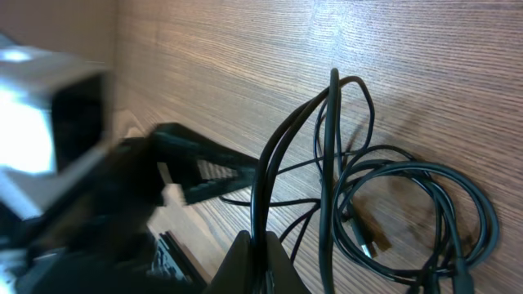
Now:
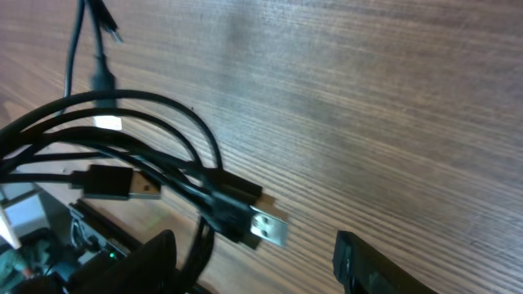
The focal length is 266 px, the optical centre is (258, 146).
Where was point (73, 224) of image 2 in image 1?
[157, 252]
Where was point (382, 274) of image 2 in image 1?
on the gripper
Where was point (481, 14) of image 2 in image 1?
out of view
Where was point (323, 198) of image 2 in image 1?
out of view
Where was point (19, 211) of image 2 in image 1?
hidden
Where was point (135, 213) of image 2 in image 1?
[215, 261]
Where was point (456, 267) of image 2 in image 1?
out of view
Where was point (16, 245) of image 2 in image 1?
hidden
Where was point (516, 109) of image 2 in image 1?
out of view
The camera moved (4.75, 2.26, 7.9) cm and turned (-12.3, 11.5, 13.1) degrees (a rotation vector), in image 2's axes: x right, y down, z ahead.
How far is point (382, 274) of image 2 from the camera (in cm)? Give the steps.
In image 1: it moves with the camera, so can't triangulate
Depth ≈ 6.4 cm
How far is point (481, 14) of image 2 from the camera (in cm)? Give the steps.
In image 1: out of view, so can't triangulate
Depth ≈ 11.3 cm
